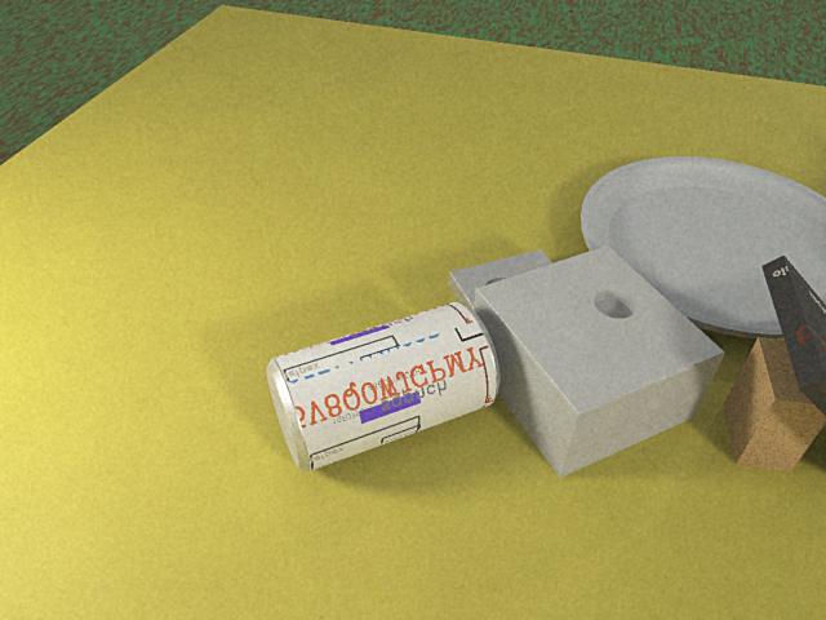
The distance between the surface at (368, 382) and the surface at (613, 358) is 13.6 cm.
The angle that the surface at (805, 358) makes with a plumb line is 42°.
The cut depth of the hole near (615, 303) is 0.8 cm.
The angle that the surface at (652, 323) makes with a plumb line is 90°.
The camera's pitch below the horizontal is 44°.
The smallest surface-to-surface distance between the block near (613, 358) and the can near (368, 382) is 1.2 cm.
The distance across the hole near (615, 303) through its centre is 2.5 cm.
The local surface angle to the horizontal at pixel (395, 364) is 25°.
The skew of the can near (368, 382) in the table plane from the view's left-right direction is 24°.
